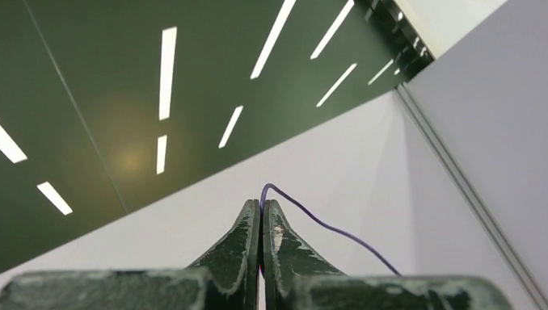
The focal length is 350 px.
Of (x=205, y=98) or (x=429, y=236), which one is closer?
(x=429, y=236)

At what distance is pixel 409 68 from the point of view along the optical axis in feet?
12.448

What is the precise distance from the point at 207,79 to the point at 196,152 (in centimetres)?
88.9

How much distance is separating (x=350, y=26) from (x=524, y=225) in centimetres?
283.6

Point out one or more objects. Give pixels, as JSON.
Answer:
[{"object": "purple cable", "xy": [307, 211]}]

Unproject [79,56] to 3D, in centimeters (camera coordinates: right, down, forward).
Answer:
(-123.9, -62.5, 219.8)

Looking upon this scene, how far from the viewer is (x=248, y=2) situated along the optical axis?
2588 mm

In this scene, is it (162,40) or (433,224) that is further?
(162,40)

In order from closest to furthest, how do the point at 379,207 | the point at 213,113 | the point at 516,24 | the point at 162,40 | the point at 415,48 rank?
the point at 516,24 < the point at 379,207 < the point at 162,40 < the point at 213,113 < the point at 415,48

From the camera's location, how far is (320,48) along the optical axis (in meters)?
3.359

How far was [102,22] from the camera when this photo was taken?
213.4cm

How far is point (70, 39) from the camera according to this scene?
6.906ft

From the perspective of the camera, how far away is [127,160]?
3063 mm

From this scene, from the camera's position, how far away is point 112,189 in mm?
3120

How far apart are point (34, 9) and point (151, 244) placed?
6.125 feet

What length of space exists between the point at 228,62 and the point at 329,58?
1154 millimetres

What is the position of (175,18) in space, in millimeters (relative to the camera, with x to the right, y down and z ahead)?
(-671, -927, 2378)

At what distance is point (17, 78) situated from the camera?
2050mm
